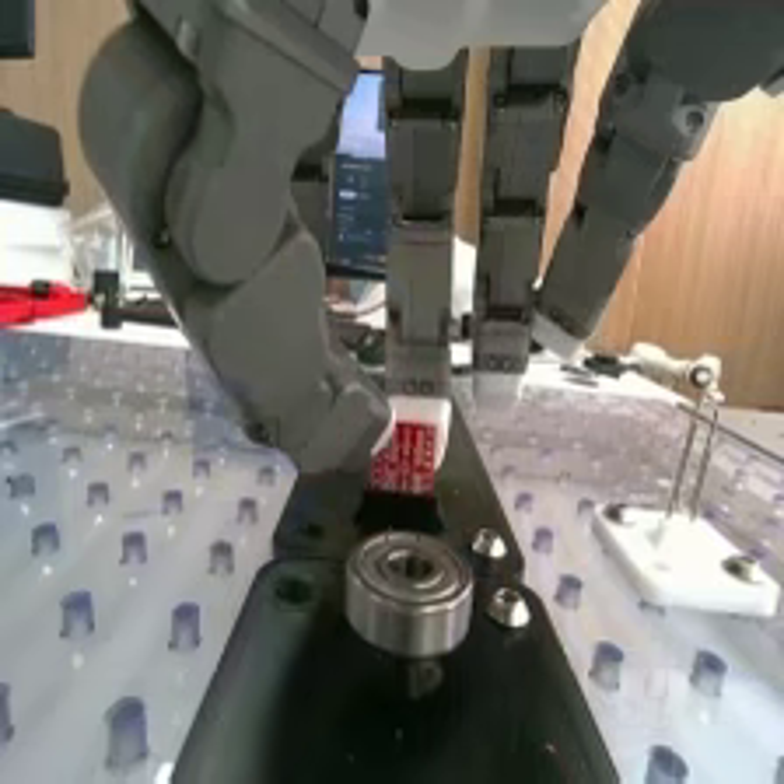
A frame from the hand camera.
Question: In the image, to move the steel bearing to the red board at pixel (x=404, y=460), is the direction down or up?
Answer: Up.

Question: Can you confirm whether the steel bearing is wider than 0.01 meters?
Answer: Yes.

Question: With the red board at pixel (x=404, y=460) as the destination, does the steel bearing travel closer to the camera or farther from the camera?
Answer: Farther.

